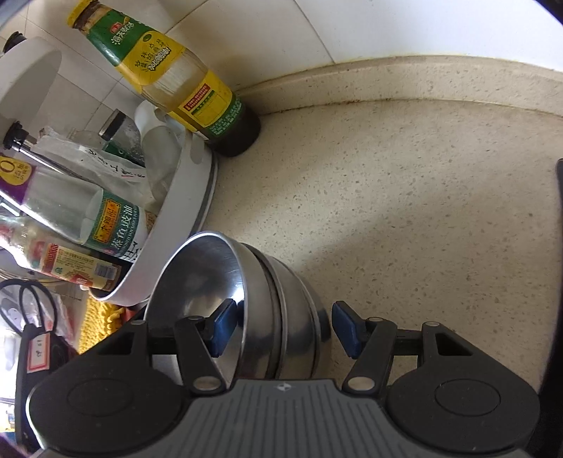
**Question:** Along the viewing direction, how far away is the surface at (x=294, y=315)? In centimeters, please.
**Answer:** 11.2 cm

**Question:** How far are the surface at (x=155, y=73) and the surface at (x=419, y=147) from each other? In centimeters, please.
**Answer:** 24.5 cm

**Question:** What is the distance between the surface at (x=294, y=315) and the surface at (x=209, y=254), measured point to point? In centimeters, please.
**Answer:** 7.8 cm

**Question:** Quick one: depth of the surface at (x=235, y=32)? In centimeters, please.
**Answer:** 19.9 cm

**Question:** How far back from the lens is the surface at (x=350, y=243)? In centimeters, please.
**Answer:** 19.2 cm

